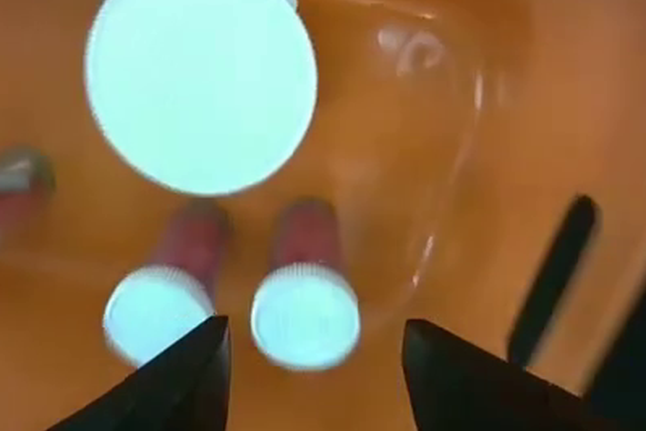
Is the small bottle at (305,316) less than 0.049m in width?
yes

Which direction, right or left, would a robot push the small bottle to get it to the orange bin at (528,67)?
right

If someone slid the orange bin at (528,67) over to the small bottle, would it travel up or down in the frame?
down

